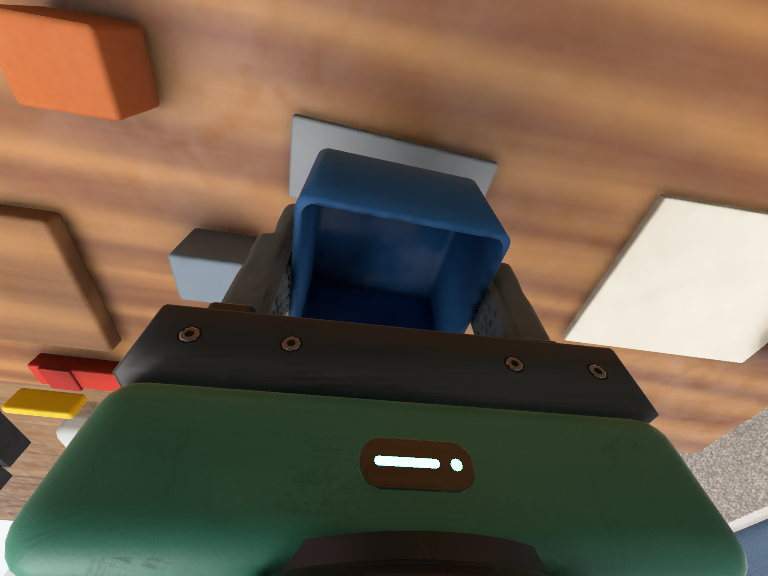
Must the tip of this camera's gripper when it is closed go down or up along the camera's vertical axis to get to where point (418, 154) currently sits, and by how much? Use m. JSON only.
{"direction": "up", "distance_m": 0.057}

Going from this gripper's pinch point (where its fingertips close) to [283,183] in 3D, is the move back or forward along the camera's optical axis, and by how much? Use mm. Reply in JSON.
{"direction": "forward", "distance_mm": 67}

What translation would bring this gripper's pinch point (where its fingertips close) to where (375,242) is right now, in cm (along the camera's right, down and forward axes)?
(-0.4, 0.4, 0.0)

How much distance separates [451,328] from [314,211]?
7.5 cm

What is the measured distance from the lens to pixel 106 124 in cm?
20.9

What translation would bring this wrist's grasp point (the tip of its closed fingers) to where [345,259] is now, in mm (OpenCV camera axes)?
(-20, 12, 6)

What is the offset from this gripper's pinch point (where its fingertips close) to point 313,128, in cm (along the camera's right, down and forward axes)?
(-4.2, -6.9, 3.7)

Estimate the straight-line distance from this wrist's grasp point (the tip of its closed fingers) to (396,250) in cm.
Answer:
1.0

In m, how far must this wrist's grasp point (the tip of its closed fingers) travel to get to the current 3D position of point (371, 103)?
0.091

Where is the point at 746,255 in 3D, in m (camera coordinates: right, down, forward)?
(0.267, -0.024, 0.247)

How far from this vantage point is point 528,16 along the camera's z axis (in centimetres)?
17.2

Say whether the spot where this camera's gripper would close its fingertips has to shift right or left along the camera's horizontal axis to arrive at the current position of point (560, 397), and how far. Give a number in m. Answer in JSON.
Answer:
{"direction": "right", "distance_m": 0.038}

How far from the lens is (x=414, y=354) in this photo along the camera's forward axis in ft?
0.246

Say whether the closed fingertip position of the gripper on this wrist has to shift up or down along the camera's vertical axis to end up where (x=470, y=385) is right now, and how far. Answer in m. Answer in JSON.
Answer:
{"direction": "down", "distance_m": 0.047}

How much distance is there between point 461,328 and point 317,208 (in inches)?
3.12

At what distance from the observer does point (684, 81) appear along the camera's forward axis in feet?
0.617

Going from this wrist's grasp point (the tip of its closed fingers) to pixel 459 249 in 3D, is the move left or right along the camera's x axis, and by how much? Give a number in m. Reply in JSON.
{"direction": "right", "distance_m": 0.033}

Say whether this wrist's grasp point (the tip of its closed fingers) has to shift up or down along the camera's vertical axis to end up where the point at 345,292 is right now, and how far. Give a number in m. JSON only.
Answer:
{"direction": "down", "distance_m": 0.028}

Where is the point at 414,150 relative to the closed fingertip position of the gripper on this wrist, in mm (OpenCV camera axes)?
(19, -59, 44)

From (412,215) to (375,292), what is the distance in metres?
0.080
